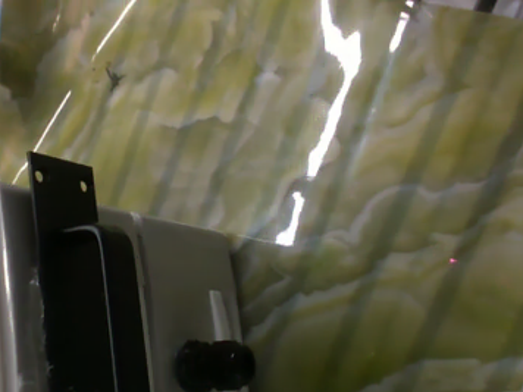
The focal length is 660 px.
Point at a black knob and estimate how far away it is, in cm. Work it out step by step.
Location: (216, 366)
Endpoints: (177, 369), (254, 369)
Size in pixels = 254 - 177 = 77 px
True size ~ 3.9 cm
Distance = focal length * true size / size in pixels = 660 * 3.9 / 77 = 33.4 cm
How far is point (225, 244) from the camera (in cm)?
42.0
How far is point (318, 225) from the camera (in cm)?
39.1
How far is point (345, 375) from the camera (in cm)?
37.3
